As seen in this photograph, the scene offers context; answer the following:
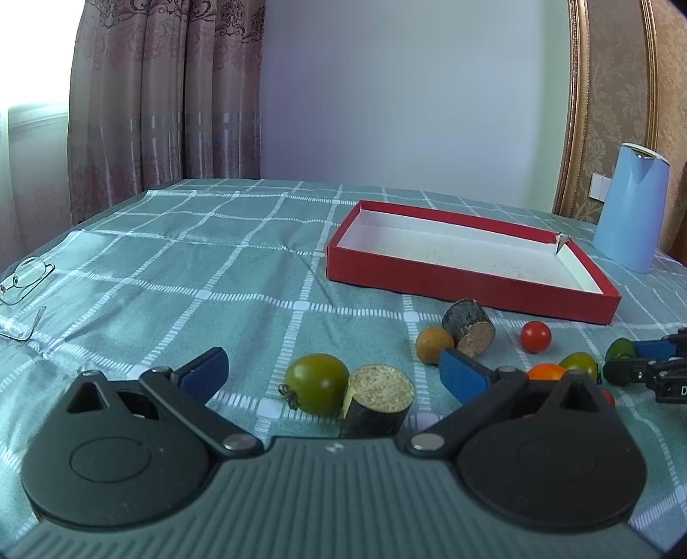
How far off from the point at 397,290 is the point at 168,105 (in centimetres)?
87.7

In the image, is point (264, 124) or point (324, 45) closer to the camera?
point (324, 45)

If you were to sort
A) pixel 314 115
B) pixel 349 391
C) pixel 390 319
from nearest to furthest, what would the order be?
pixel 349 391
pixel 390 319
pixel 314 115

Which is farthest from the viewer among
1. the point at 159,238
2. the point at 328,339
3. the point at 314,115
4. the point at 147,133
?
the point at 314,115

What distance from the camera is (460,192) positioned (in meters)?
1.106

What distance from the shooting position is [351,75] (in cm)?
105.6

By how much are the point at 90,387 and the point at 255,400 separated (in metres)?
0.108

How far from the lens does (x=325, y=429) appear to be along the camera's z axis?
0.511 ft

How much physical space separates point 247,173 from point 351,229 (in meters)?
1.056

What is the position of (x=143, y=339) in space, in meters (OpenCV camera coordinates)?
(-0.140, 0.049, 0.201)

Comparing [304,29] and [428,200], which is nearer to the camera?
[428,200]

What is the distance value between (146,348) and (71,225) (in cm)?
68.5

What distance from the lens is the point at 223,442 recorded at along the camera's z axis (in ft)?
0.195

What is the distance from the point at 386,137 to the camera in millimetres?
1119

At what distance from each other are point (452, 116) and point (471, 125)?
0.075m

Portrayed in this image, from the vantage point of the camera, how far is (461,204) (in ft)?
2.027

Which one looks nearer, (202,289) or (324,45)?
(202,289)

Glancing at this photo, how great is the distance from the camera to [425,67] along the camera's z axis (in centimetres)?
95.6

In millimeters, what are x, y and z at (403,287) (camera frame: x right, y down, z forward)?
(62, 12, 283)

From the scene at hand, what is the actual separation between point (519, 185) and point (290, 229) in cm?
98.8

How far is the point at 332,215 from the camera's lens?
474 millimetres

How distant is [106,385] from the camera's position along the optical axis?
73 millimetres

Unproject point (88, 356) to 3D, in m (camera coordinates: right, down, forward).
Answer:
(-0.175, 0.059, 0.173)
